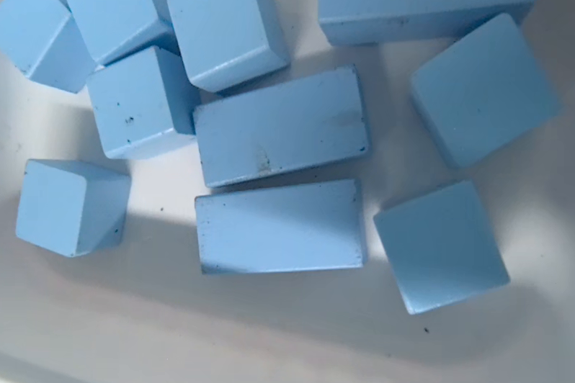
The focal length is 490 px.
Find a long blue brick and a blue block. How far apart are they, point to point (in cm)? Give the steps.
Long blue brick: pixel (294, 228), depth ≈ 17.0 cm
Blue block: pixel (414, 0), depth ≈ 14.1 cm
Gap in the image plane ≈ 7.1 cm
Depth gap = 17.0 − 14.1 = 2.9 cm
Total distance = √(gap in the image plane² + depth gap²) = √(7.1² + 2.9²) = 7.7 cm
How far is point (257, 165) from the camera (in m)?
0.173
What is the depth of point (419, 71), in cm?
14.2
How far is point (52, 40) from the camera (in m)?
0.182
